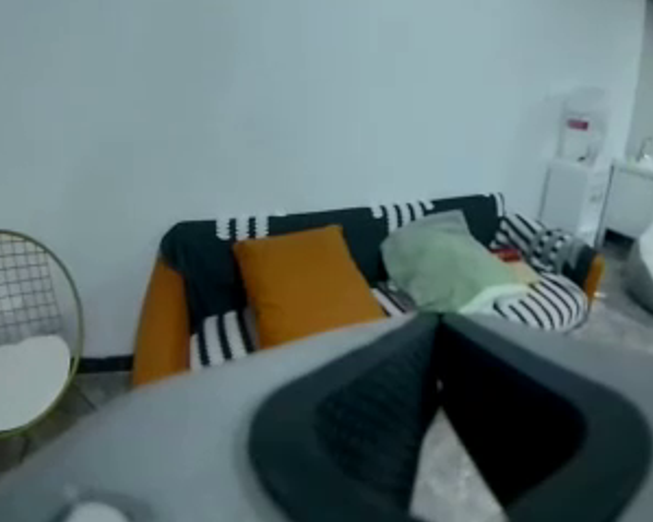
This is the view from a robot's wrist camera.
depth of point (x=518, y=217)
5.3 ft
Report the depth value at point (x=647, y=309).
5.1 ft
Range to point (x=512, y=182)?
5.5 ft
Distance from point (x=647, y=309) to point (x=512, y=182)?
4.2 ft
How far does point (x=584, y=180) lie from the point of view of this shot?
4.9 ft
